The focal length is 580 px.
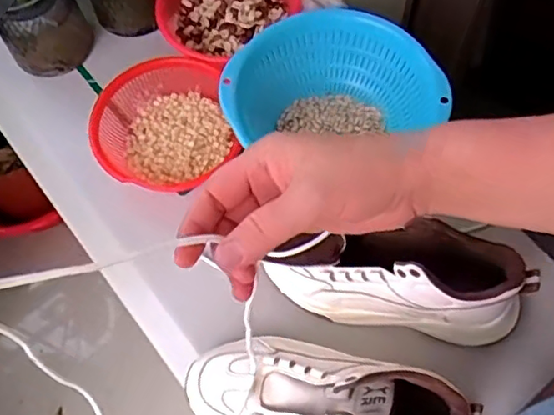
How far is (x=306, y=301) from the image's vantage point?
2.008 ft

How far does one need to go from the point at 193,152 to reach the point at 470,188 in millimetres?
438

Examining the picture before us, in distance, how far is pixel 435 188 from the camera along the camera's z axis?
0.997ft

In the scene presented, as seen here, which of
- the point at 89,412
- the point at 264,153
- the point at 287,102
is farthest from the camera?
the point at 89,412

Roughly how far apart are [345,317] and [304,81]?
0.303 m

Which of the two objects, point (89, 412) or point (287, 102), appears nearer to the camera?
point (287, 102)

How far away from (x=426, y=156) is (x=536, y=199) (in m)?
0.067

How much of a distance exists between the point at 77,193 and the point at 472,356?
0.479 metres

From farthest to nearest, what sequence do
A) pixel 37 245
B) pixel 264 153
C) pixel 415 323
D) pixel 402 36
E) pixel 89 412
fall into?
pixel 37 245 → pixel 89 412 → pixel 402 36 → pixel 415 323 → pixel 264 153

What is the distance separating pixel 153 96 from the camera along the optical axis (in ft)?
2.382

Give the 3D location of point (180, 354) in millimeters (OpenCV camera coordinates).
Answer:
(-104, 159, 628)

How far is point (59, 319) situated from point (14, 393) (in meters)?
1.364

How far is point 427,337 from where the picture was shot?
0.606 m

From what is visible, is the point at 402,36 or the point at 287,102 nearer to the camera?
the point at 402,36

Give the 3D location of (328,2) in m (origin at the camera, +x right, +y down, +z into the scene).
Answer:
(0.061, -0.242, 0.687)

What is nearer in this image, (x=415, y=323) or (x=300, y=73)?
(x=415, y=323)

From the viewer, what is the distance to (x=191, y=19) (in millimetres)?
770

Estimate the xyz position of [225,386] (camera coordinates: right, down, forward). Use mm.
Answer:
(-48, 166, 541)

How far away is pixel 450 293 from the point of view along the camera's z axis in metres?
0.514

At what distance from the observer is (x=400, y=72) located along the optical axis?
0.683 metres

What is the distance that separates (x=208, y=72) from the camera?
70.3 centimetres

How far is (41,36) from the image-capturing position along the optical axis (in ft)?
2.295

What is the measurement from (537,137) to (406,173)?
0.231 ft
